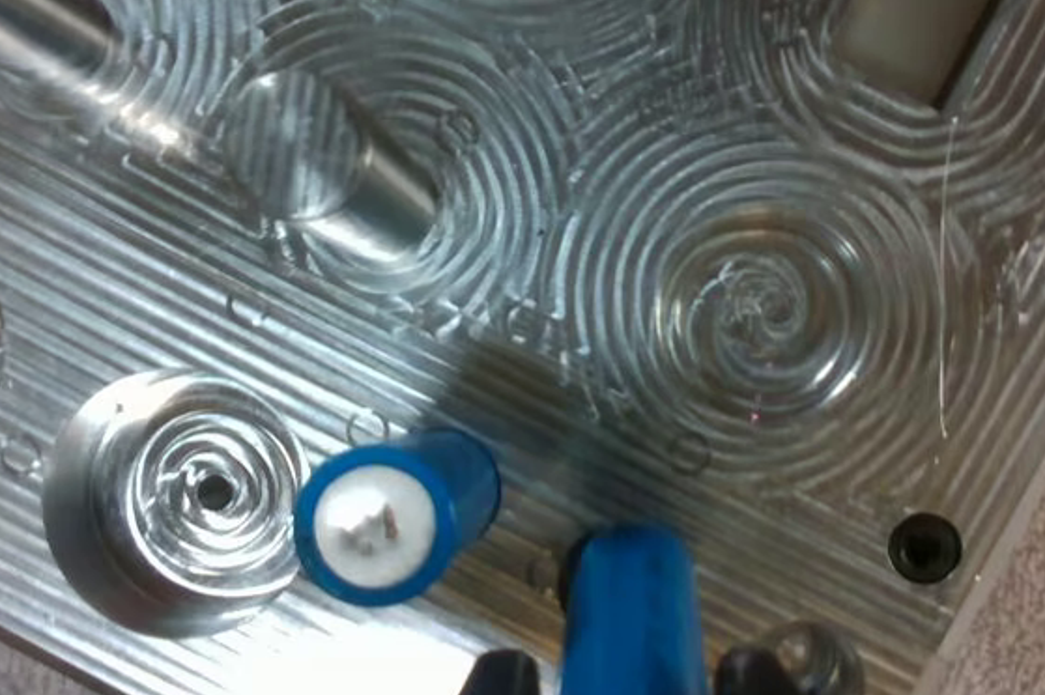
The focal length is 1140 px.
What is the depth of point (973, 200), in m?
0.17
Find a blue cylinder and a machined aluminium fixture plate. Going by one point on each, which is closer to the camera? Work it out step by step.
Blue cylinder: pixel (387, 510), depth ≈ 12.5 cm
Machined aluminium fixture plate: pixel (731, 290), depth ≈ 16.9 cm
Depths: 12.5 < 16.9
Closer to the camera: blue cylinder
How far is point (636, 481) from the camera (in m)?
0.17
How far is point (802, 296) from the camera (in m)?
0.17
